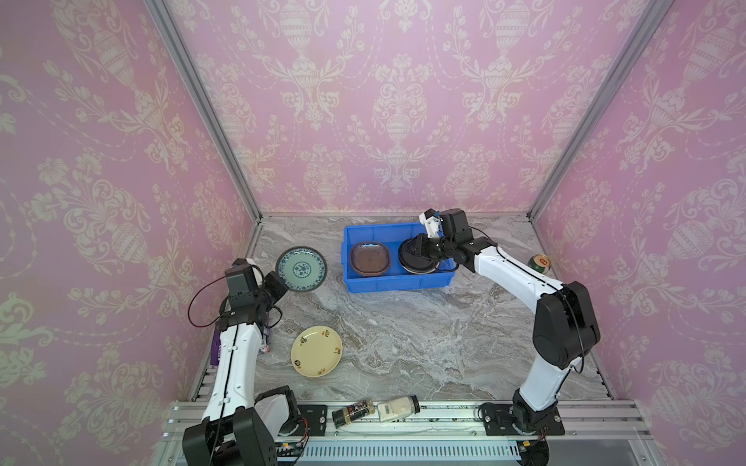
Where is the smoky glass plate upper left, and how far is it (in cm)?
(368, 258), 105.9 cm
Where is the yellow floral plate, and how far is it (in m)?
(316, 350), 0.868 m
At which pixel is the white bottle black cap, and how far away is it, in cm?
(399, 408), 74.6 cm
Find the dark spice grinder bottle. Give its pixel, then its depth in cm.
(341, 417), 73.1 cm
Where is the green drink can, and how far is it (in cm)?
(542, 263), 93.8 cm
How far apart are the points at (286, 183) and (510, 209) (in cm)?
96.2
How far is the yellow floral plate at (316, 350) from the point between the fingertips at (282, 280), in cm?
23.6
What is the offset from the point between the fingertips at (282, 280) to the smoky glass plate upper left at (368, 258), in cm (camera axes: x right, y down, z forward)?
24.1, -5.1, 21.5
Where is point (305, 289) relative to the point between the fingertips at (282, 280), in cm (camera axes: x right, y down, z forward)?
6.5, 2.7, 0.6
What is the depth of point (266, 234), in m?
1.177
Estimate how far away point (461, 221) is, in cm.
71.1
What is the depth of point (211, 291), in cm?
95.9
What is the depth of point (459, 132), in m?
0.976
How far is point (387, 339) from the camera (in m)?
0.896
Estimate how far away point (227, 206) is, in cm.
106.0
